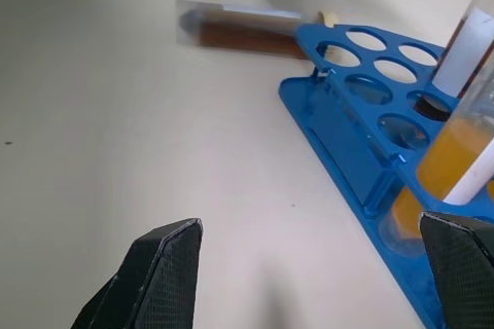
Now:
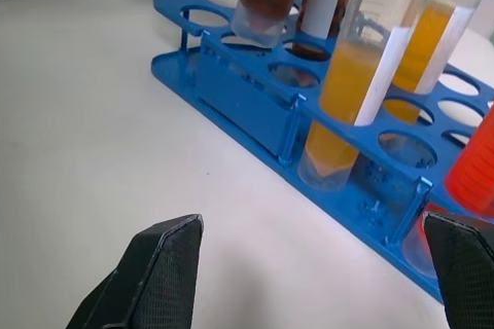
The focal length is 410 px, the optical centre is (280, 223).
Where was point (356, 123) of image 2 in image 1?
[446, 201]
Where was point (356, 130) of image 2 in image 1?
[445, 206]
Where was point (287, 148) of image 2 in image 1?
[374, 201]
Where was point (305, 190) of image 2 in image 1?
[379, 247]
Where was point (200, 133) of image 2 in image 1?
[300, 161]
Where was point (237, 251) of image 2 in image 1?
[291, 286]
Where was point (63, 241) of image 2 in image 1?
[147, 229]
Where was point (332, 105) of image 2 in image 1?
[428, 175]
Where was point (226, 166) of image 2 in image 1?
[313, 200]
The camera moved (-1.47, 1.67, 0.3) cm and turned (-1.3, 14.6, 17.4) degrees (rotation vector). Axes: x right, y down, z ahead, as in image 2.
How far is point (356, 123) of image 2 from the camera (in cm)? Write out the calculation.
Match in image 1: (446, 201)
Lens distortion: small
With the camera's turn undone = (446, 201) rotated by (1.3, -14.6, -17.4) degrees = (321, 163)
Parallax in y = 163 - 123 = 40 px
Pixels from centre = 163 - 223 = -60 px
Depth = (focal length · move down - pixels from centre · move ahead) / parallax = (410 · 1.67 - (-60) · 0.3) / 40 = (684.7 - (-18)) / 40 = 702.7 / 40 = 17.6 cm
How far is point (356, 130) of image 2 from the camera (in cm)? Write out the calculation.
Match in image 1: (445, 206)
Lens distortion: small
With the camera's turn undone = (445, 206) rotated by (1.3, -14.6, -17.4) degrees = (321, 168)
Parallax in y = 168 - 130 = 38 px
Pixels from centre = 168 - 223 = -55 px
Depth = (focal length · move down - pixels from centre · move ahead) / parallax = (410 · 1.67 - (-55) · 0.3) / 38 = (684.7 - (-16.5)) / 38 = 701.2 / 38 = 18.5 cm
